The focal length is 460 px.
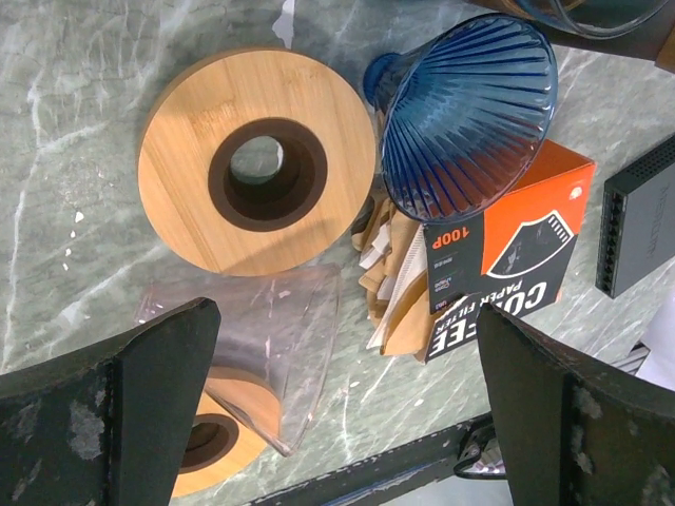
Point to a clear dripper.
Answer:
[256, 337]

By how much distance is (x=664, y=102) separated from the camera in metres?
0.38

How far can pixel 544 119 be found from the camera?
21.6 centimetres

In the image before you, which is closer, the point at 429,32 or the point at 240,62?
the point at 240,62

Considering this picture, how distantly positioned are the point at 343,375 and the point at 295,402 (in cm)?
4.6

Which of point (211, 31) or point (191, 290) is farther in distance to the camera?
point (191, 290)

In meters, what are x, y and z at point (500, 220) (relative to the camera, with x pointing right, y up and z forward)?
(0.102, 0.020, 0.278)

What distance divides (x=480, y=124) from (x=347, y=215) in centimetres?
8.8

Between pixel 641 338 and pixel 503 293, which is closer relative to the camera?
pixel 503 293

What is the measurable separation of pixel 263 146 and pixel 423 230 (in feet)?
0.33

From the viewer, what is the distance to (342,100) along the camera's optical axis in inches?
8.80

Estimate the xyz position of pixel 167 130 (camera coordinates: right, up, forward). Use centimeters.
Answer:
(-7.2, 5.2, 19.8)

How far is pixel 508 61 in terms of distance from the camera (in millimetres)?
202

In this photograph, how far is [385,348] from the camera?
32.0 centimetres

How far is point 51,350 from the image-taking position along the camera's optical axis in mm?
262

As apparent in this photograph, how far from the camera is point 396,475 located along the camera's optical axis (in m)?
0.55

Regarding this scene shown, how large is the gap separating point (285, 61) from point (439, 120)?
93mm

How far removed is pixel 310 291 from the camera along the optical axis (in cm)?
31.7
